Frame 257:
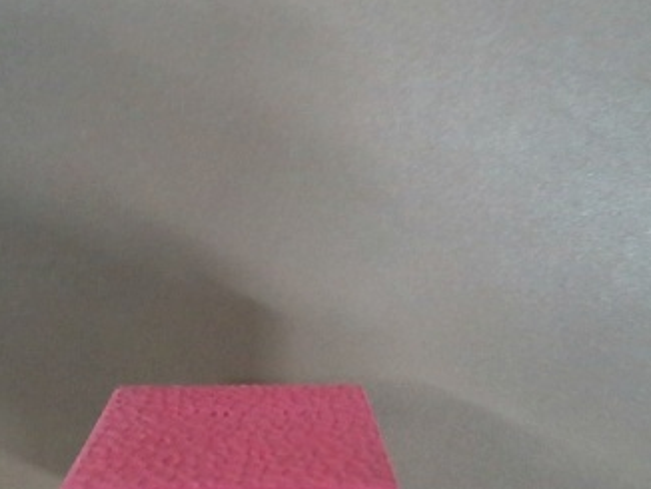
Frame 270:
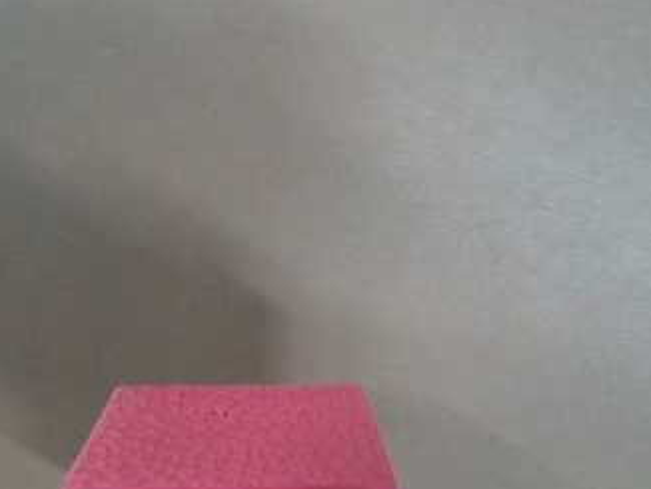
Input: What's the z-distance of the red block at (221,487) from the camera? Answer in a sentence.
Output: The image puts the red block at (221,487) at a depth of 13 centimetres.
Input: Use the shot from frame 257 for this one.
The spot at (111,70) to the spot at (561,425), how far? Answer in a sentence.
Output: A straight line from the spot at (111,70) to the spot at (561,425) would be 17 centimetres long.
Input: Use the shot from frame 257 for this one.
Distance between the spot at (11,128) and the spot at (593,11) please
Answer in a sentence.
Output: The distance of the spot at (11,128) from the spot at (593,11) is about 17 centimetres.
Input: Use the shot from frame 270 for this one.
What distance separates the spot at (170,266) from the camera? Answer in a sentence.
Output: The spot at (170,266) has a depth from the camera of 23 centimetres.
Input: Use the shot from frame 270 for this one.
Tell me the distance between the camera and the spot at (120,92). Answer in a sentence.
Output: Measured from the camera, the spot at (120,92) is 22 centimetres away.
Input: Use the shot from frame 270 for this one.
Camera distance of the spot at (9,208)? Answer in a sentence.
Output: The spot at (9,208) appears at a camera distance of 23 centimetres.
